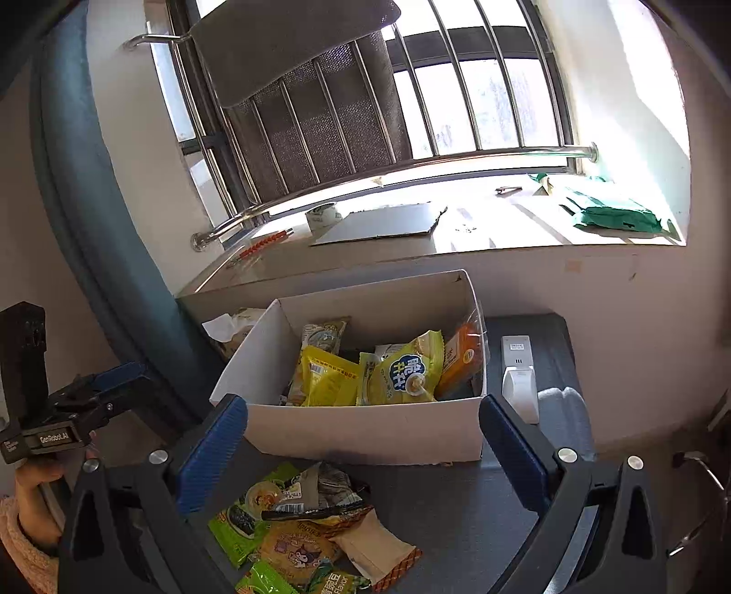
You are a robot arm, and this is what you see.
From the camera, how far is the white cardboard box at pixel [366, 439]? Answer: 247 mm
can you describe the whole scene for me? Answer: it's an indoor spot by a bright, barred window, with a blue-grey curtain on the left and a few odds and ends on the sill. below it, an open white box holds snack packets, and more packets are piled in front. black and blue gripper jaws reach in from the bottom, and someone's hand is holding another device at the left edge.
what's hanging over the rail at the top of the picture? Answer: a dark grey cloth
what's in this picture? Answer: a white box of packaged snacks sits on a dark surface below a sunny window, with more snack packets in front of it and gripper jaws in the foreground.
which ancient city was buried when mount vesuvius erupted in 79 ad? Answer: pompeii
